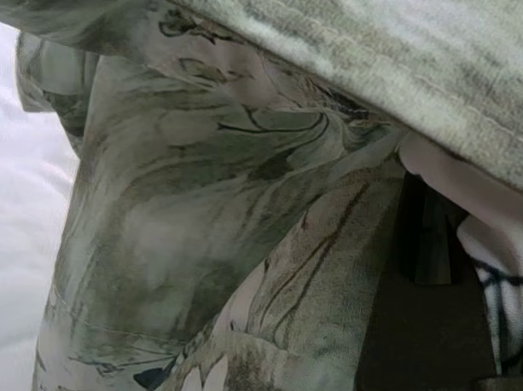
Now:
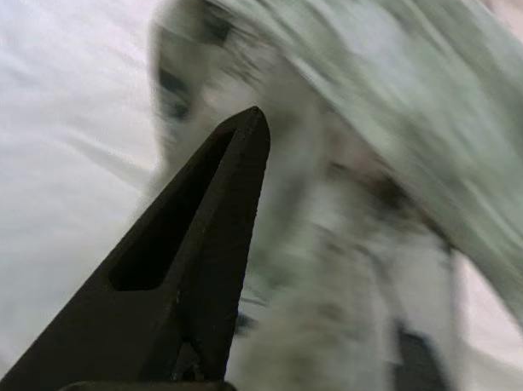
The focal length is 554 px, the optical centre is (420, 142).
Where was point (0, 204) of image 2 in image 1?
out of view
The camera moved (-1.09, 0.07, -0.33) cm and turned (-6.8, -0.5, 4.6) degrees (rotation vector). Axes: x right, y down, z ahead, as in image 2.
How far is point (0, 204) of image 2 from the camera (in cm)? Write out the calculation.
Same point in image 1: out of view, so can't triangulate
Estimated depth ≈ 42.8 cm
